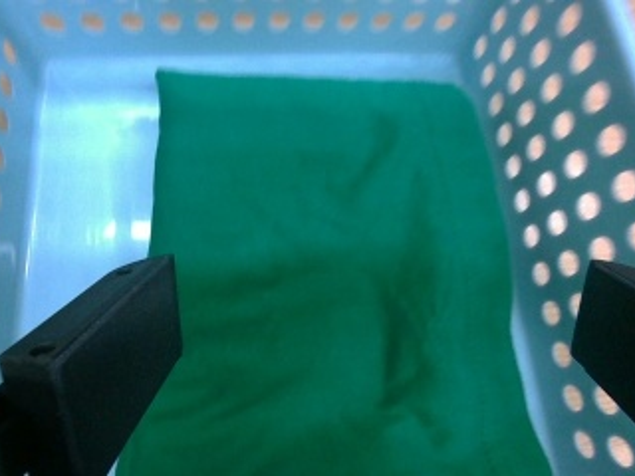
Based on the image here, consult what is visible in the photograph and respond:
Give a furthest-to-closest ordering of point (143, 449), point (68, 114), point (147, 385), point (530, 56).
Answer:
point (68, 114) > point (530, 56) > point (143, 449) > point (147, 385)

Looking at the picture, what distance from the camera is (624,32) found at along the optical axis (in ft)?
0.399

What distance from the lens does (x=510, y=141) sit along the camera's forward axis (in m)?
0.174

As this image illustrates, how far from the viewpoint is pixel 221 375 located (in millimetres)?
137

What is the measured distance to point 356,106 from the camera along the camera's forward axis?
0.568ft

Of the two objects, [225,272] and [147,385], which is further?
[225,272]

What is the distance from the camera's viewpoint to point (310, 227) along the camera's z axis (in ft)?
0.512

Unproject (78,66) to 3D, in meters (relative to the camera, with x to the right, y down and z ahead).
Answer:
(-0.105, -0.076, 0.192)

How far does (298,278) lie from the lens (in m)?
0.151

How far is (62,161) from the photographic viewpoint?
18.1 cm

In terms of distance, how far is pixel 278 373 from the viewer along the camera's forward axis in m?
0.141

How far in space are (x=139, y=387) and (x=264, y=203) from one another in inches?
3.40

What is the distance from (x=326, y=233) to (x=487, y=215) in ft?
0.196

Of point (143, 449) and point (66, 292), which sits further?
point (66, 292)

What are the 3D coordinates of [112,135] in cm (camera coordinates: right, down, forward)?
(-8.8, -4.4, 18.7)

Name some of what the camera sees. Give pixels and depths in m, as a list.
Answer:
- folded green cloth (330,268): 0.154 m

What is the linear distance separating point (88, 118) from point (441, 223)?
6.08 inches

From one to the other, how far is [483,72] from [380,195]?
3.22 inches
